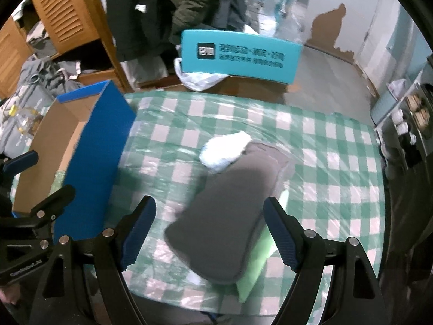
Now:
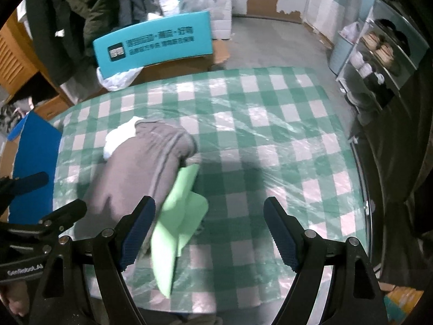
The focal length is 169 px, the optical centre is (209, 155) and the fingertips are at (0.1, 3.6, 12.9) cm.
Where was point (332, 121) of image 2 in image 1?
[378, 177]
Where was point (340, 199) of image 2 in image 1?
[370, 238]
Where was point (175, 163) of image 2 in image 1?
[282, 188]
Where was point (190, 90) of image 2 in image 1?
[287, 121]
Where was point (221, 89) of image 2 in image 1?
[310, 128]
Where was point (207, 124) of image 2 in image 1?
[297, 156]
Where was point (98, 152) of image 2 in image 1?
[186, 151]
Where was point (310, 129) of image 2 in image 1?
[363, 180]
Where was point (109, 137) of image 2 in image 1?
[213, 143]
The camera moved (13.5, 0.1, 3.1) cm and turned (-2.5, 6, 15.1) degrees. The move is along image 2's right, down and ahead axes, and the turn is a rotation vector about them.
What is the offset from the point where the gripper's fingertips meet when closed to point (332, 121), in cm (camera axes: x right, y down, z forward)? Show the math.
In image 1: (378, 177)
Lens distortion: too large to triangulate
Depth by eye ≈ 24.2 cm
Right of the camera ≈ 22.2 cm
Down from the camera ≈ -6.2 cm
From the fingertips = (right, down, depth) - fingertips = (22.2, -6.2, 24.2) - (0.1, 3.6, 12.9) = (22.1, -9.8, 11.3) cm
Would the fingertips close on that exact spot? no
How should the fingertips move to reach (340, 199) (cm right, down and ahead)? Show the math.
In image 1: (370, 238)
Lens distortion: too large to triangulate
Depth by eye ≈ 20.2 cm
Right of the camera ≈ 20.8 cm
Down from the camera ≈ 7.0 cm
From the fingertips = (right, down, depth) - fingertips = (20.8, 7.0, 20.2) - (0.1, 3.6, 12.9) = (20.7, 3.4, 7.3) cm
Would the fingertips close on that exact spot? no
